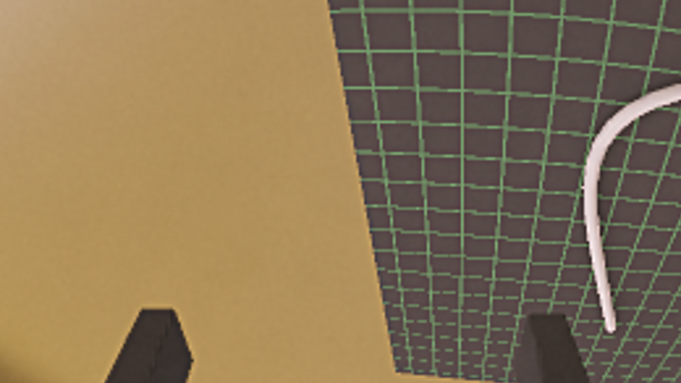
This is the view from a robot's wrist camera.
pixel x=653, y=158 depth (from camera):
0.178 m
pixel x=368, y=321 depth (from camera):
0.301 m
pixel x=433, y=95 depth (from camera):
0.184 m
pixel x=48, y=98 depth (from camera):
0.223 m
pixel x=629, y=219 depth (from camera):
0.201 m
